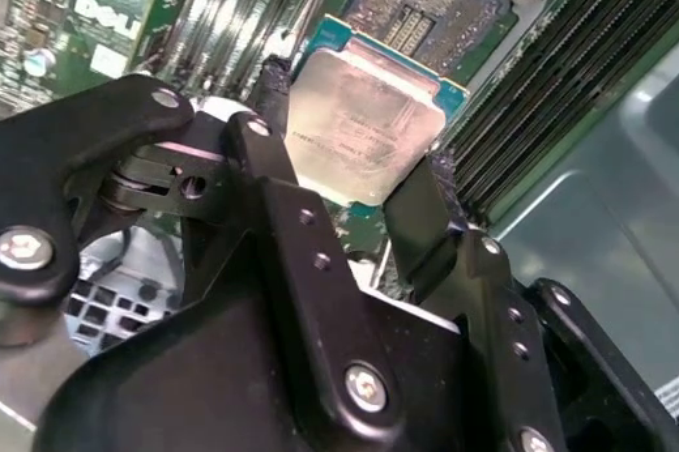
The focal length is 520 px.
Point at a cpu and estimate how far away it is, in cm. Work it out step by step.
Location: (368, 110)
Opposite edges: (291, 85), (421, 156)
Apparent size = sqrt((421 - 291)^2 + (156 - 85)^2) = 148 px
Physical size ≈ 4.2 cm
Depth = focal length * physical size / apparent size = 520 * 4.2 / 148 = 14.8 cm
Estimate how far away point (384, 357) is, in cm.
6.7
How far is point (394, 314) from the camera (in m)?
0.087
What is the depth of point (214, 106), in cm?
12.0
